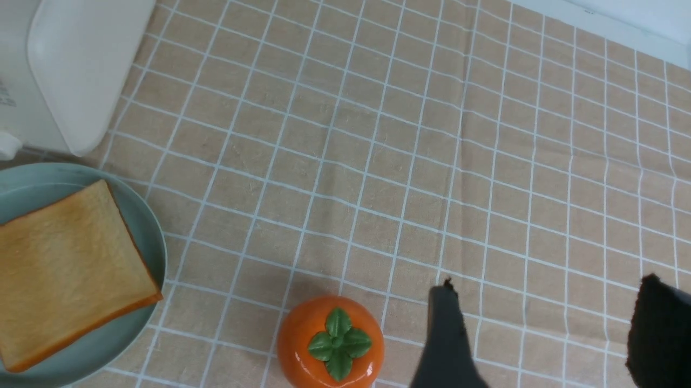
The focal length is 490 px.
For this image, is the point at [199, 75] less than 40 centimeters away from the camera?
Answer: no
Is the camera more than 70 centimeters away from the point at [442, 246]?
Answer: no
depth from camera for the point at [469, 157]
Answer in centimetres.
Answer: about 56.3 centimeters
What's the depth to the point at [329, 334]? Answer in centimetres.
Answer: about 39.4 centimeters
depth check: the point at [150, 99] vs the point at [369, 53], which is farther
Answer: the point at [369, 53]
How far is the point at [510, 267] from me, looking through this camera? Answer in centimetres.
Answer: about 52.4 centimeters
